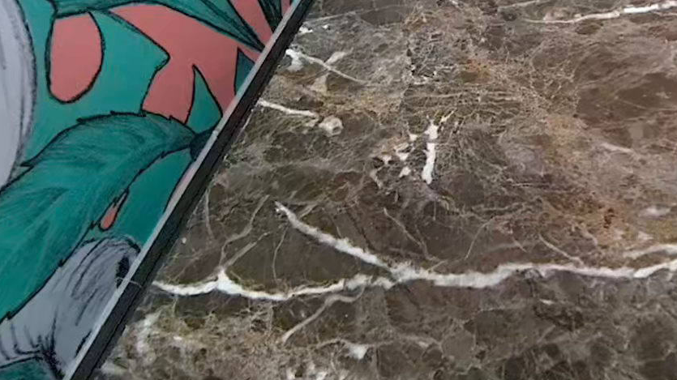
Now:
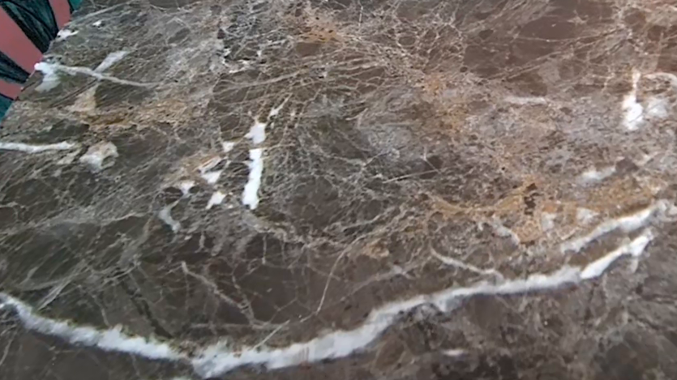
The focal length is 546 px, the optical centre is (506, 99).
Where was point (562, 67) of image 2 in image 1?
[645, 129]
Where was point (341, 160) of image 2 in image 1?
[486, 163]
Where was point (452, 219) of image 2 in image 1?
[555, 219]
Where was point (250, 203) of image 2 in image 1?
[426, 179]
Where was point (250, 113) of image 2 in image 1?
[428, 117]
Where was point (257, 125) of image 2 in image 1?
[432, 127]
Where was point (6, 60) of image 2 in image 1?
[253, 34]
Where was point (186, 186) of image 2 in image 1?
[386, 159]
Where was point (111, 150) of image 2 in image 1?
[338, 123]
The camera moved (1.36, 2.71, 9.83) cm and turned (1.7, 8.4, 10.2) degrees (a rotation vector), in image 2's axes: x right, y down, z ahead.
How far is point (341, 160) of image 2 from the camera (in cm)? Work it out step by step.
In image 1: (486, 163)
Lens distortion: small
With the camera's turn undone = (486, 163) rotated by (-1.7, -8.4, -10.2) degrees = (418, 190)
Disparity in x = 418 - 341 = 77 px
Pixels from centre = 418 - 506 = -88 px
Depth = (focal length * move right - pixels from centre * move ahead) / disparity = (546 * 1.36 - (-88) * 9.83) / 77 = (742.56 - (-865.04)) / 77 = 1607.6 / 77 = 20.9 cm
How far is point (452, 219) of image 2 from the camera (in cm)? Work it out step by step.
In image 1: (555, 219)
Lens distortion: small, but non-square pixels can throw off triangulation
Depth by eye ~ 18.5 cm
